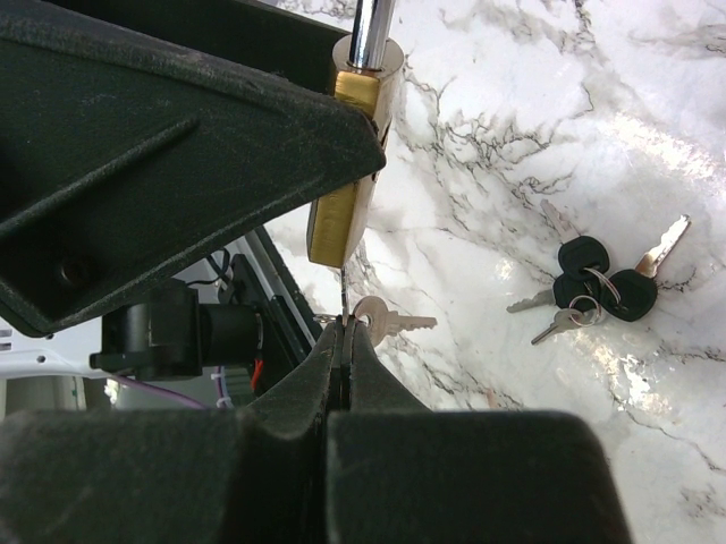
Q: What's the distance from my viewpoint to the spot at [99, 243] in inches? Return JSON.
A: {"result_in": 3.9}
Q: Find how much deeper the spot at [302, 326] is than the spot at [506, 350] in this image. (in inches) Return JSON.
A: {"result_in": 6.4}
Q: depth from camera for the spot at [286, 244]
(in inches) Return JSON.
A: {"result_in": 17.7}
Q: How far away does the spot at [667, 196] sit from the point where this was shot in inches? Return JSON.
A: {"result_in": 8.1}
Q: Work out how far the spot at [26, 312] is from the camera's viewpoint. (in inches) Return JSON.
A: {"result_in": 3.6}
